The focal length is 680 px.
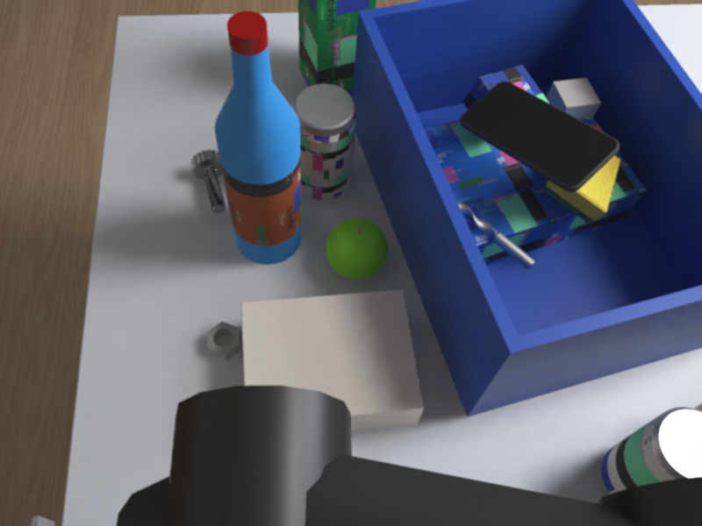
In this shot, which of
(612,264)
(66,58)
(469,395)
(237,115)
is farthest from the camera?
(66,58)

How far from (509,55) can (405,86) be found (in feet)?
0.437

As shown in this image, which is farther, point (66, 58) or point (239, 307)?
point (66, 58)

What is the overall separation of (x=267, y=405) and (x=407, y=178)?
0.377 m

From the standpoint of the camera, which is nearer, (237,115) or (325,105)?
(237,115)

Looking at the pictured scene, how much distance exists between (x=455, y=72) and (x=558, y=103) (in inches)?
5.05

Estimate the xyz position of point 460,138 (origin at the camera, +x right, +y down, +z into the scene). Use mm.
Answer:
(124, -141, 773)

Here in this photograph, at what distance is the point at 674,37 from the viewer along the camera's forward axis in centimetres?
97.1

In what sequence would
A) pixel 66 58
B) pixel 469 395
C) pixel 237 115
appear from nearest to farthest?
pixel 237 115, pixel 469 395, pixel 66 58

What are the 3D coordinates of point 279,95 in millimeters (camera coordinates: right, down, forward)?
(-61, -143, 580)

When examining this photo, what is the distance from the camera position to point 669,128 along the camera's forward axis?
2.368 feet

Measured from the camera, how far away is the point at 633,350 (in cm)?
64.6

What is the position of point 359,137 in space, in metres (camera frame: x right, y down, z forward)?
(0.010, -0.155, 0.840)

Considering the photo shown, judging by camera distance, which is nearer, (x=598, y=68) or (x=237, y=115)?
(x=237, y=115)

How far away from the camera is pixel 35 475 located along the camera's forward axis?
132.3 centimetres

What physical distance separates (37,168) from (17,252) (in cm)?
23.8

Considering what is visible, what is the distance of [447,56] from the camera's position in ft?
2.622

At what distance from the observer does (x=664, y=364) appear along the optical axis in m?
0.720

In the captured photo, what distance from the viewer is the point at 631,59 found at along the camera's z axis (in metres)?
0.756

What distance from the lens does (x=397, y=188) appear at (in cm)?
73.2

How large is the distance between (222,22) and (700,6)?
0.699 meters

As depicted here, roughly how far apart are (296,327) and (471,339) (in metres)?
0.170

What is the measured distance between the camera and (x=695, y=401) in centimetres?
70.1
